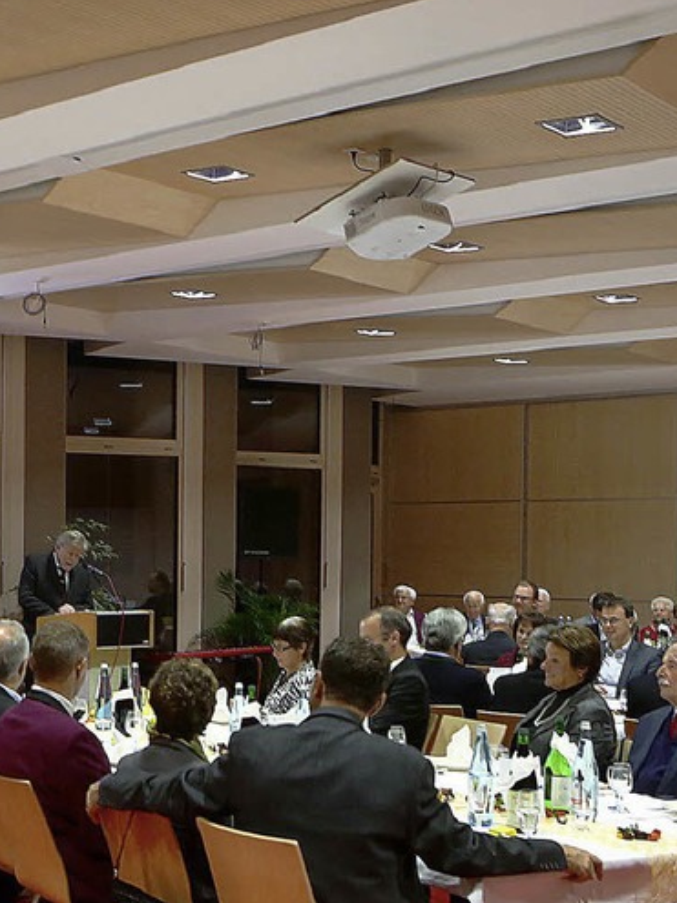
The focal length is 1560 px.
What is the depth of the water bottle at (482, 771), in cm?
531.4
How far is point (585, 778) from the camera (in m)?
5.305
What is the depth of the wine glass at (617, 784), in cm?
569.5
